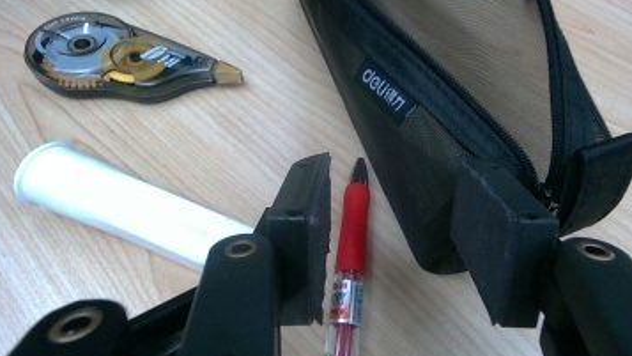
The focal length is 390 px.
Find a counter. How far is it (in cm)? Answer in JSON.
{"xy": [246, 135], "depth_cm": 18.6}
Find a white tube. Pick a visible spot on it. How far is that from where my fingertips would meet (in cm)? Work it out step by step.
Where the fingertips would meet: pixel (385, 199), depth ≈ 11.2 cm
White tube: pixel (123, 204), depth ≈ 13.9 cm
Ahead = object depth - fingertip depth = 13.9 - 11.2 = 2.7 cm
Right of the fingertips ≈ -9.3 cm
Down from the fingertips ≈ 0.4 cm
Total distance = √(ahead² + right² + down²) = √(2.7² + (-9.3)² + 0.4²) = 9.7 cm
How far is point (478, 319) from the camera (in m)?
0.148
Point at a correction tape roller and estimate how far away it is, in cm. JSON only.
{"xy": [123, 57], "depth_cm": 18.8}
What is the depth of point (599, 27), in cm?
26.8
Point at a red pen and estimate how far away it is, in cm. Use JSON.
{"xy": [353, 224], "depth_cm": 15.8}
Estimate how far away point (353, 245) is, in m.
0.153
